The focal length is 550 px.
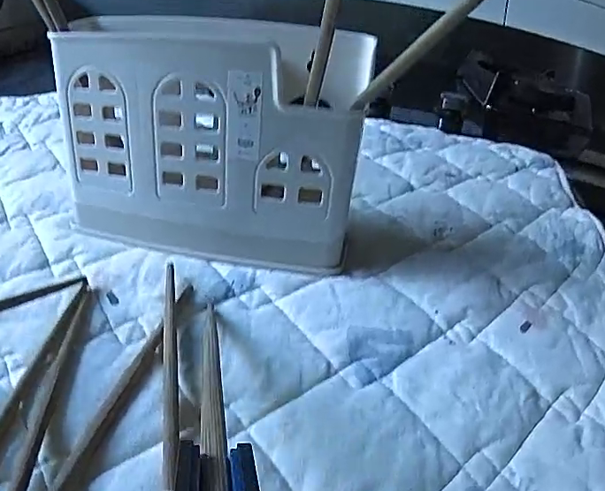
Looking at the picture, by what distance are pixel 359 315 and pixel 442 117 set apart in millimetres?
513

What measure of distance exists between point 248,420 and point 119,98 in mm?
197

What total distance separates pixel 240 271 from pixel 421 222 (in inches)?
6.27

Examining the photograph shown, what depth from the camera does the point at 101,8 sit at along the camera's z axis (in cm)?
104.9

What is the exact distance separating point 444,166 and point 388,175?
0.070 m

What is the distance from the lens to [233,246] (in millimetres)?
342

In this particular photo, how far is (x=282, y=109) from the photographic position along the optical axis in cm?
29.2

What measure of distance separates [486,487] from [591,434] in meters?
0.079

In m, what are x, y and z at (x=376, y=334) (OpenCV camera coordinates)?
(0.042, 0.049, 0.301)

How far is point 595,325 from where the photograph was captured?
1.088 feet

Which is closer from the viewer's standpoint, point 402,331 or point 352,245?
point 402,331

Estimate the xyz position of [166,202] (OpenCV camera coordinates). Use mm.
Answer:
(-84, -28, 333)

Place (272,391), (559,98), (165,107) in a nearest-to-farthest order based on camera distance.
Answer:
(272,391) → (165,107) → (559,98)

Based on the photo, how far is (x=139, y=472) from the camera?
205 mm

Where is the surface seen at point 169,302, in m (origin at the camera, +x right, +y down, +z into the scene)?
(-0.073, 0.031, 0.293)

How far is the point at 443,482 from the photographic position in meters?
0.219

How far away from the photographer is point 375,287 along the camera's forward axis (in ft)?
1.105

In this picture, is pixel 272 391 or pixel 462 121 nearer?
pixel 272 391

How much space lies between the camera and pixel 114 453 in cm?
21.1

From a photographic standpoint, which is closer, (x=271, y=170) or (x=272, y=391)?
(x=272, y=391)

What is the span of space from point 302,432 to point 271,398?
2.5 cm

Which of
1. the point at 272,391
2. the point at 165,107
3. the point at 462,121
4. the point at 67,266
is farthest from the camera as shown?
the point at 462,121

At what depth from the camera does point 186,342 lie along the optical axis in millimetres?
276
